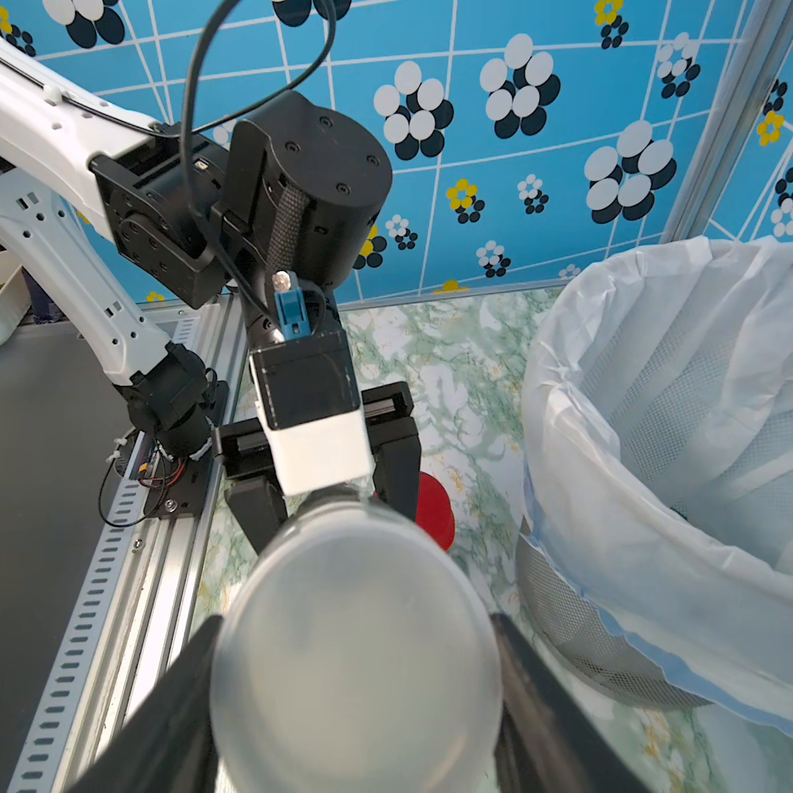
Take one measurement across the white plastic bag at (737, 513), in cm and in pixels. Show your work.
Physical size ≈ 25.6 cm
Edge pixels: (737, 244), (737, 711)
Apparent size = 711 − 244 = 467 px
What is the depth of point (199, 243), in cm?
24.6
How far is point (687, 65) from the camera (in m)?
0.545
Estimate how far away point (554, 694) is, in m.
0.071
